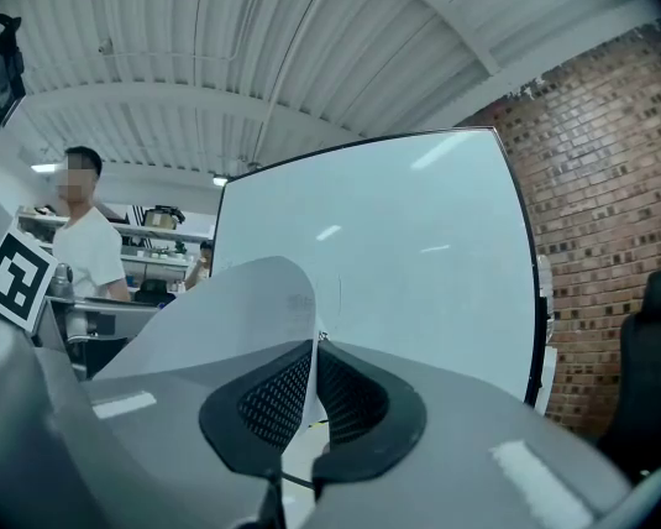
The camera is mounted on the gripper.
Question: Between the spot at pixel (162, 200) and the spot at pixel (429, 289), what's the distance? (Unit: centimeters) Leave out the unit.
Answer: 414

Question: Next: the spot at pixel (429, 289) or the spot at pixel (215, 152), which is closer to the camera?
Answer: spot at pixel (429, 289)

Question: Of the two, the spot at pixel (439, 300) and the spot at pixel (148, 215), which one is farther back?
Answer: spot at pixel (148, 215)

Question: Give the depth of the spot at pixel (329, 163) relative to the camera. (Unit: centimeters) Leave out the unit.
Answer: 61

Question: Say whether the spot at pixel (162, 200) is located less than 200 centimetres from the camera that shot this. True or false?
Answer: false

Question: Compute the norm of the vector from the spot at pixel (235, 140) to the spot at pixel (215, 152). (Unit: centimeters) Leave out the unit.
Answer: 42

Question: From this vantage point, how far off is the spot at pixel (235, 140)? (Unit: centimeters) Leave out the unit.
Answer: 184

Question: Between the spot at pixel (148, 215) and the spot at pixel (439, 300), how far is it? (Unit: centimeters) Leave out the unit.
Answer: 345

